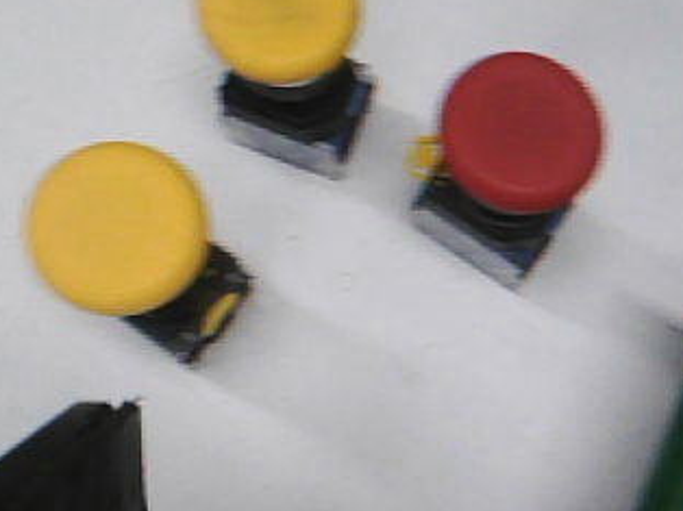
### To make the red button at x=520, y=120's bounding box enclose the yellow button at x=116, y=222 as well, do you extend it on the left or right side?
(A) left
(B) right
A

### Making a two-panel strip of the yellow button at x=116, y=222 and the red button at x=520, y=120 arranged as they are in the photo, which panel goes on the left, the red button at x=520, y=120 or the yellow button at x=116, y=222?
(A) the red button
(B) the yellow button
B

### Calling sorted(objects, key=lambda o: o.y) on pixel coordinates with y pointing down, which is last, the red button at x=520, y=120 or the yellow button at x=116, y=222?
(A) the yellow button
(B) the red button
A

